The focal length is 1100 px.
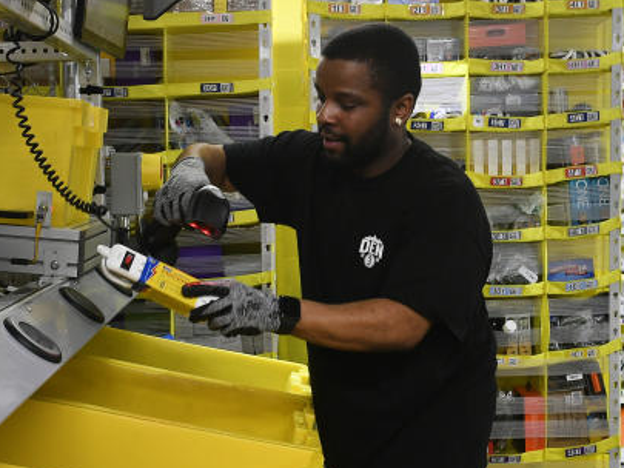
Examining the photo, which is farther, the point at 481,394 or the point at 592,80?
the point at 592,80

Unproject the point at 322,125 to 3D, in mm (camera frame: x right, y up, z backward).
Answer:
(29, 268, -2758)

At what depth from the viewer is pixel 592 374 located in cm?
468

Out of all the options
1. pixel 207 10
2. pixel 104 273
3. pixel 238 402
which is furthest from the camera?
pixel 207 10

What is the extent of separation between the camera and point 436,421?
9.05ft

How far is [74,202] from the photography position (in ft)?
8.20

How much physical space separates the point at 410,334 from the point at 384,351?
0.16 m

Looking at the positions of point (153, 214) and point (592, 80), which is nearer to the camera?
point (153, 214)

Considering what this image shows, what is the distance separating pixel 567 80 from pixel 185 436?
312 cm

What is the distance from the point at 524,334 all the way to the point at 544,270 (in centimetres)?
31

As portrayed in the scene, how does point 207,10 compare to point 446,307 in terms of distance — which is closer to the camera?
point 446,307

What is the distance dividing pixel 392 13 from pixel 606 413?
1.95 meters

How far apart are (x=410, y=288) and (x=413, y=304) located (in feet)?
0.12

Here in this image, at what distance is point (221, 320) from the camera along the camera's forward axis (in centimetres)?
241

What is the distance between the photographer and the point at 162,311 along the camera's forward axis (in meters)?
4.76

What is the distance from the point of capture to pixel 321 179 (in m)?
2.96

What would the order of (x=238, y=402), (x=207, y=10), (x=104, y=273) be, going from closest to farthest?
1. (x=104, y=273)
2. (x=238, y=402)
3. (x=207, y=10)

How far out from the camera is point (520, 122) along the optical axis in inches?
181

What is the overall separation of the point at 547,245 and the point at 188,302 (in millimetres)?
2684

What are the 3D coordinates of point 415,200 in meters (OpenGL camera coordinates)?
(0.25, 0.08, -2.69)

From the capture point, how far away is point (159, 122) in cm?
465

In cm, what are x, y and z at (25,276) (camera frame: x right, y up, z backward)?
(-63, -10, -248)

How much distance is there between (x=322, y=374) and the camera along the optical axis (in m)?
2.83
